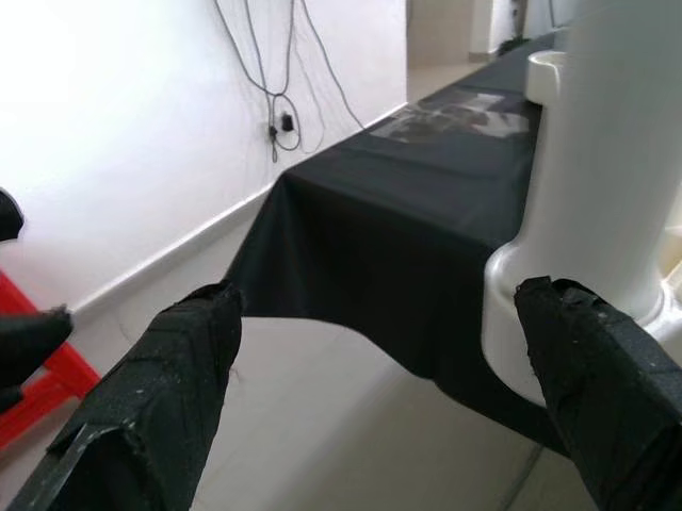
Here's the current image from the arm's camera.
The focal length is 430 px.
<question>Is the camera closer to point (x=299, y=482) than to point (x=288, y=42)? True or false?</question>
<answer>true</answer>
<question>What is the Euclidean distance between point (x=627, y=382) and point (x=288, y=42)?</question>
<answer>160.6 centimeters</answer>
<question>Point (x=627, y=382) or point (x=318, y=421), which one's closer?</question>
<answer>point (x=627, y=382)</answer>
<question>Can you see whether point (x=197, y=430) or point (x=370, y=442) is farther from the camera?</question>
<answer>point (x=370, y=442)</answer>
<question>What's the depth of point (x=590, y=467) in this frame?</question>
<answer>7.4 centimeters</answer>
